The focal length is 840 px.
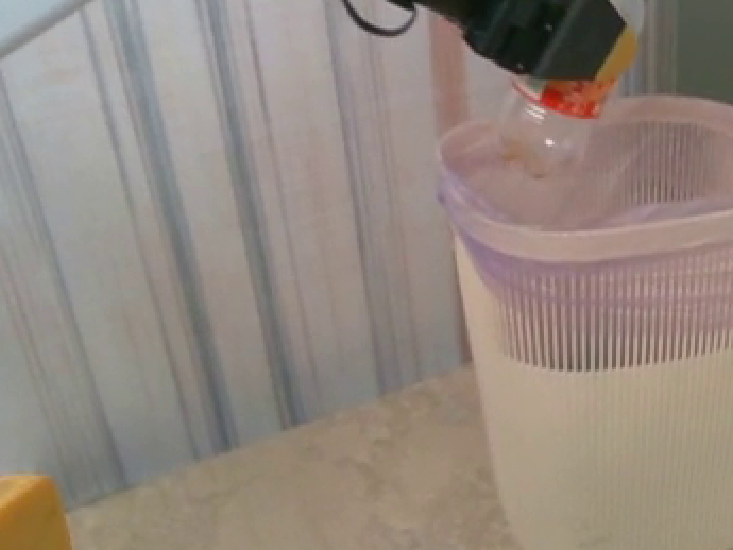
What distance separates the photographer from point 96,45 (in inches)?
28.21

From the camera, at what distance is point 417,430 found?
0.82 metres

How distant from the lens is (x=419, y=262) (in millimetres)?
919

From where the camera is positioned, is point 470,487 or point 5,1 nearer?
point 5,1

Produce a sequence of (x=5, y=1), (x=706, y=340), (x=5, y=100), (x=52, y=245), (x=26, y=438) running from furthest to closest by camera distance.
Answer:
(x=26, y=438) → (x=52, y=245) → (x=5, y=100) → (x=706, y=340) → (x=5, y=1)

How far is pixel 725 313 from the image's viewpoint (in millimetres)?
501

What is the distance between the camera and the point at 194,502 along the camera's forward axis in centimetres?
78.2

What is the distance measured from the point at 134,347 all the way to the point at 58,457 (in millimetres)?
131

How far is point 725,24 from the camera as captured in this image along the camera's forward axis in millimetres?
2397

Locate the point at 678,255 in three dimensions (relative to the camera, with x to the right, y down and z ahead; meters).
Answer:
(0.182, -0.011, 0.472)

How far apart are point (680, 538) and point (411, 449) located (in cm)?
27.0

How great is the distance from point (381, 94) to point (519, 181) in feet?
0.68

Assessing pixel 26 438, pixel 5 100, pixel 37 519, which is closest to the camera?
pixel 37 519

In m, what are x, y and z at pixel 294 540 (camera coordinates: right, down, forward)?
(-0.058, 0.219, 0.719)

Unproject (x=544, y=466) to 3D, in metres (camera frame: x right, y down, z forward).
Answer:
(0.127, 0.135, 0.593)

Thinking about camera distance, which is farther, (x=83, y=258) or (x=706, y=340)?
(x=83, y=258)

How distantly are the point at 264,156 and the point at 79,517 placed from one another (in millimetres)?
366

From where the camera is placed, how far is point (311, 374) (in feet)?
3.03

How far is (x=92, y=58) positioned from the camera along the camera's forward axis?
28.35 inches

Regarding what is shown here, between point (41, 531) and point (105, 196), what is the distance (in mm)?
710

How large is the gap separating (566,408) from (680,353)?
85 mm

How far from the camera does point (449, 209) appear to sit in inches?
22.01

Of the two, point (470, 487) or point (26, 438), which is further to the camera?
point (26, 438)
